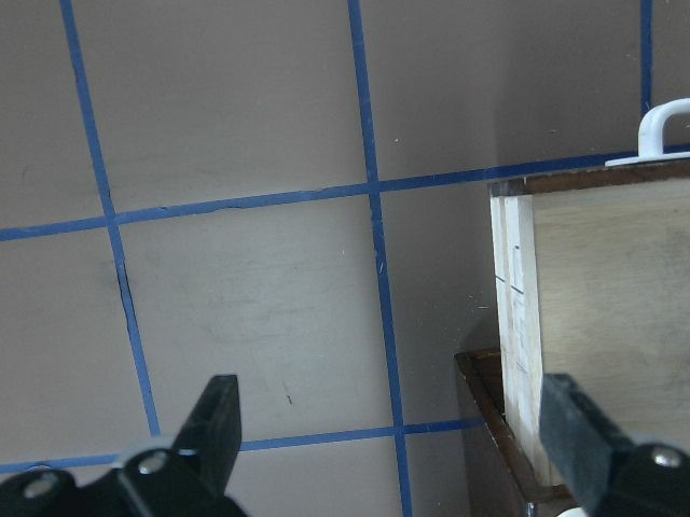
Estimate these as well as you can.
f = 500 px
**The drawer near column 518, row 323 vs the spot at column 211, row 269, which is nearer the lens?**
The drawer near column 518, row 323.

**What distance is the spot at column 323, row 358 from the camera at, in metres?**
0.472 metres.

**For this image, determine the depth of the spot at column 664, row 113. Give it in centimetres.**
29.0 centimetres.

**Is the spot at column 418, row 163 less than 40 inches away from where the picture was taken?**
Yes.

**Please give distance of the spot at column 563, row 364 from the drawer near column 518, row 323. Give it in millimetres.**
63 millimetres.

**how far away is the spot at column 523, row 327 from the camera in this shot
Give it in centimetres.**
29.5 centimetres.

